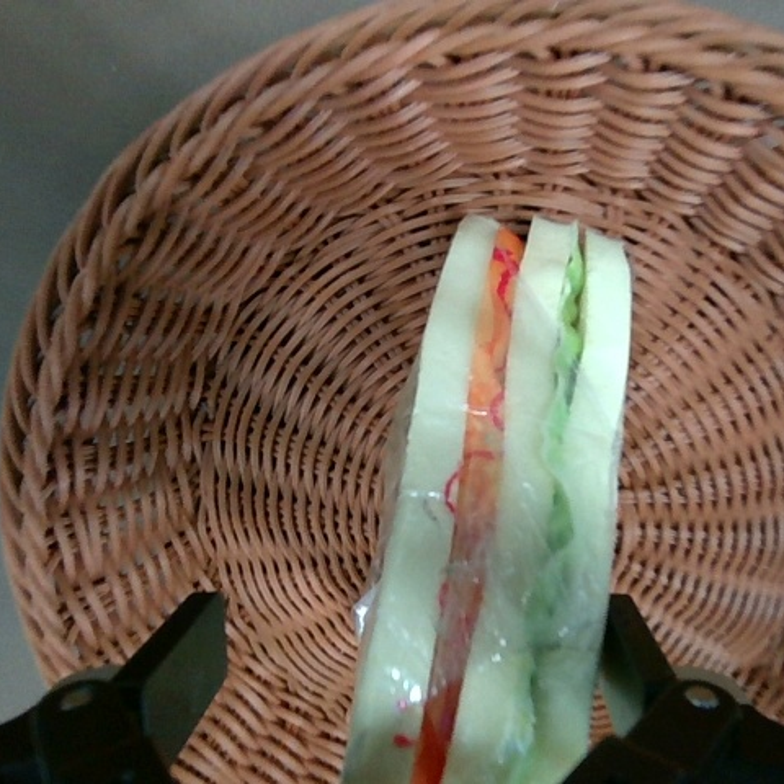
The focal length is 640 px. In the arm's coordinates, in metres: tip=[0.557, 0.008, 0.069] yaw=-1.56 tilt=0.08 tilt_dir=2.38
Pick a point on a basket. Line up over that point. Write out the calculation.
Basket: at (218, 347)
Going straight down, the gripper lands at: (416, 603)
Offset right in the picture ≈ -0.070 m
Offset up in the picture ≈ 0.060 m
Picture right, in the arm's axes = (cos(yaw), sin(yaw)) = (cos(-1.56), sin(-1.56)) = (0.011, -1.000)
Picture up, in the arm's axes = (-sin(yaw), cos(yaw)) = (1.000, 0.011)
Move = offset right × picture right + offset up × picture up = -0.070 × (0.011, -1.000) + 0.060 × (1.000, 0.011) = (0.059, 0.071) m
Goal = tip + move = (0.557, 0.008) + (0.059, 0.071) = (0.616, 0.079) m
Length of the move = √(0.059² + 0.071²) = 0.092 m
Lined up already (within 0.02 m)? 0.092 ≥ 0.02, so no
